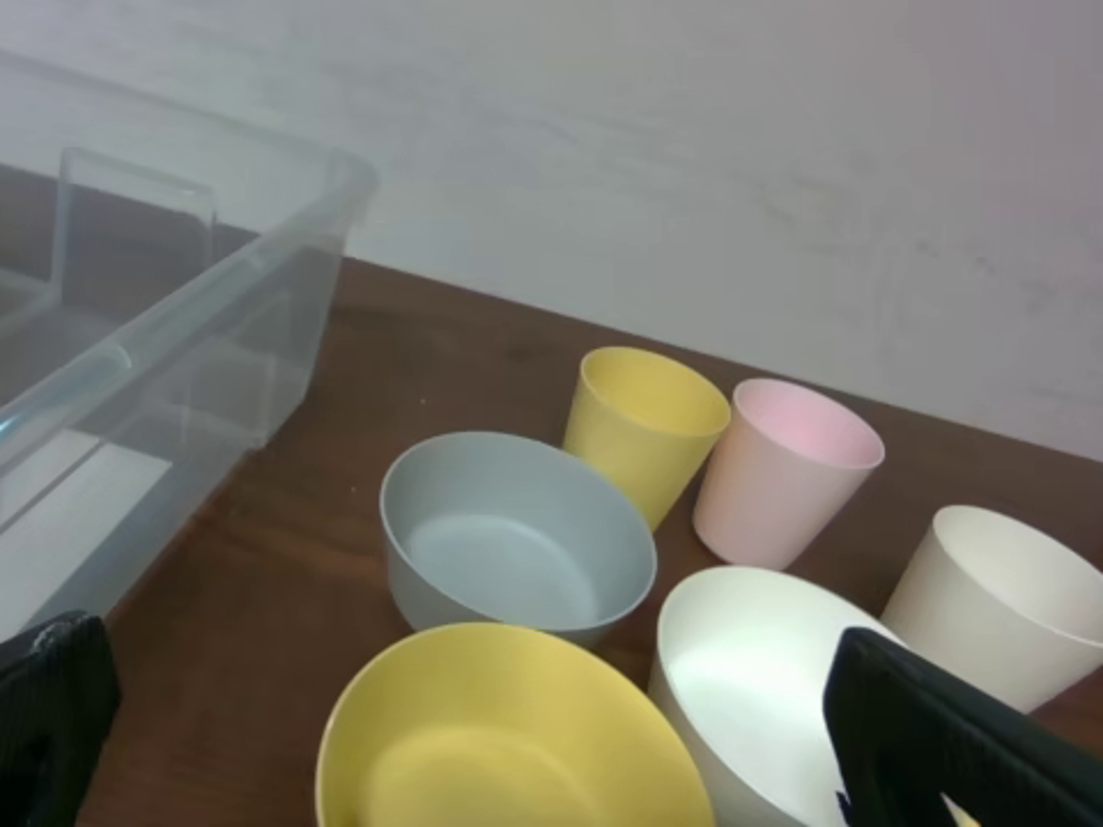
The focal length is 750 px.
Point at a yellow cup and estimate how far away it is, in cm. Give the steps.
Location: (646, 451)
Edge pixels: (580, 382), (697, 467)
Span in the image = √((697 − 580)² + (467 − 382)²) = 145 px
Actual span ≈ 6.8 cm
Distance from the camera = focal length × actual span / span in the image = 750 × 6.8 / 145 = 35.2 cm
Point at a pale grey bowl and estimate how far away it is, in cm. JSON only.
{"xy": [520, 543], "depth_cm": 36.6}
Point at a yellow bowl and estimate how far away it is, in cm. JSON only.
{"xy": [490, 731], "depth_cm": 27.0}
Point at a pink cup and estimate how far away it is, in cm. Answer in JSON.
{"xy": [796, 455], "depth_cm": 34.1}
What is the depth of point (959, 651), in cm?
29.8
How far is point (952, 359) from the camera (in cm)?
59.5
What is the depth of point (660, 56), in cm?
51.1
